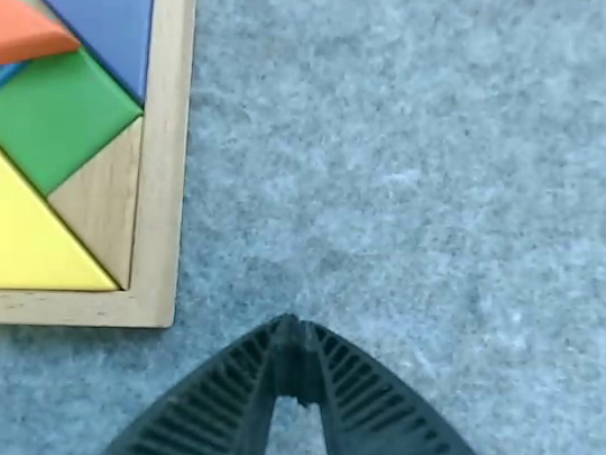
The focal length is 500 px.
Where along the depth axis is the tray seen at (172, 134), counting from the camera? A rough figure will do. ~14 centimeters
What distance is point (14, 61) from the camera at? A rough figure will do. ~15 centimeters
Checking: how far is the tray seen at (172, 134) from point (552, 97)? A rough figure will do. ~11 centimeters
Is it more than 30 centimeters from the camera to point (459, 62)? No
